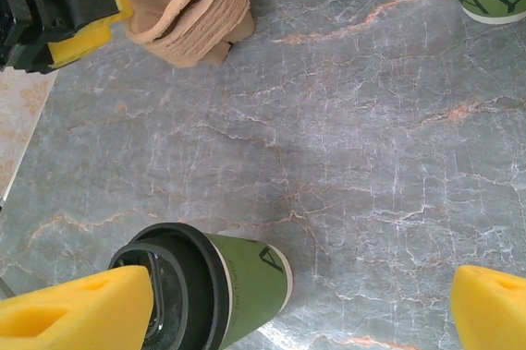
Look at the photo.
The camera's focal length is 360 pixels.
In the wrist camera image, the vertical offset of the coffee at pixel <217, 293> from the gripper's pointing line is 3.3 inches down.
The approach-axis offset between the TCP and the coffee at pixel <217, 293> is 2.8 inches.
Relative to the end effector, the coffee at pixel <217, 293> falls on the left.
